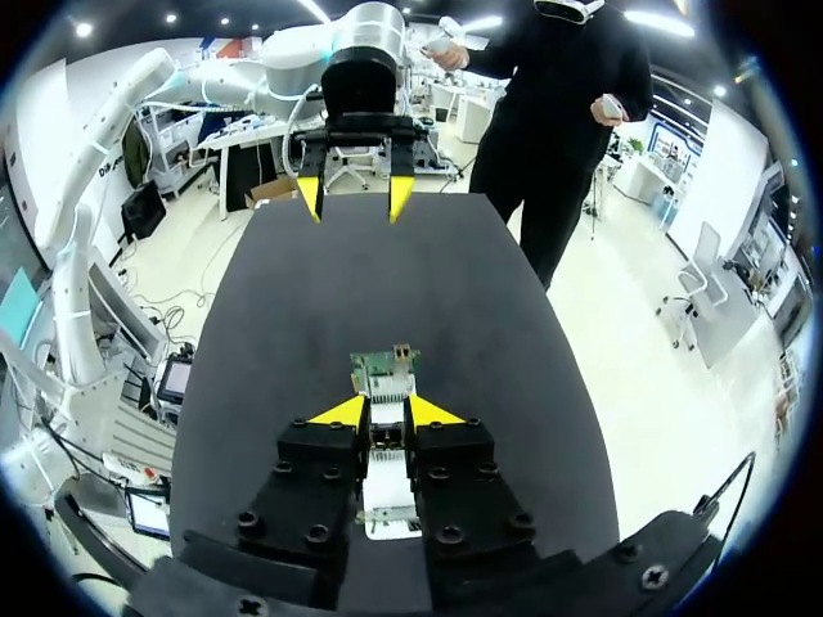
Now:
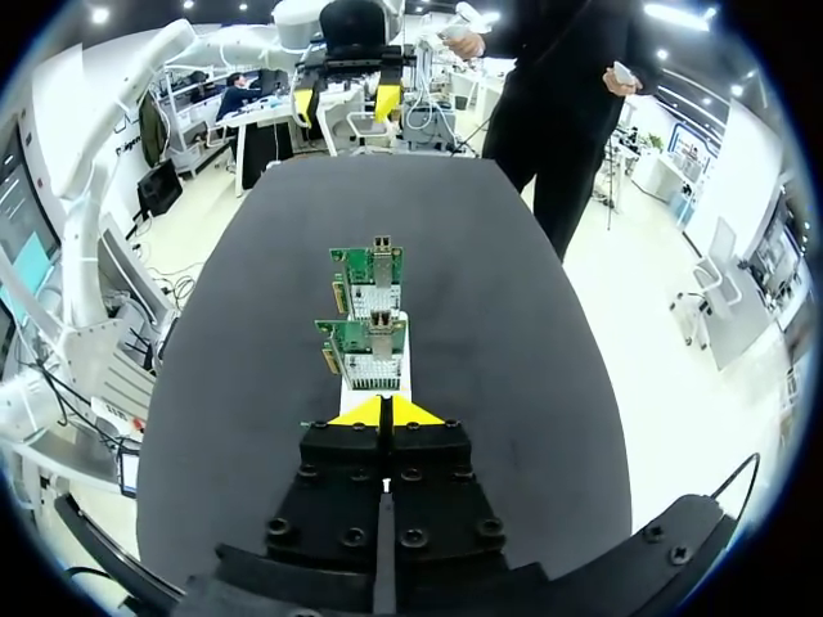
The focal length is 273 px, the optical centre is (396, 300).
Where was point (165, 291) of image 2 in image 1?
[154, 320]
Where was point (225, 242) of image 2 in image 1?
[223, 296]
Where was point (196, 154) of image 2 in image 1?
[178, 174]
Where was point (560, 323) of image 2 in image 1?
[552, 371]
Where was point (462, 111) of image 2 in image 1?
[443, 123]
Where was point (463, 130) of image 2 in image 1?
[445, 144]
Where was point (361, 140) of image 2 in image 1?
[345, 160]
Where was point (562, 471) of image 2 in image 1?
[555, 501]
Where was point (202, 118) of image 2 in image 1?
[184, 138]
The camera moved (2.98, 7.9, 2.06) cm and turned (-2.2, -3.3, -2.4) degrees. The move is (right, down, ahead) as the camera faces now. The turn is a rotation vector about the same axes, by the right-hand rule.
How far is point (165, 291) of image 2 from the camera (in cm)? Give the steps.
Same point in image 1: (154, 320)
Lens distortion: too large to triangulate
Depth by eye ≈ 138.0 cm
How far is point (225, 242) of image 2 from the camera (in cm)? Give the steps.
Same point in image 1: (223, 296)
Lens distortion: too large to triangulate
Depth by eye ≈ 47.4 cm
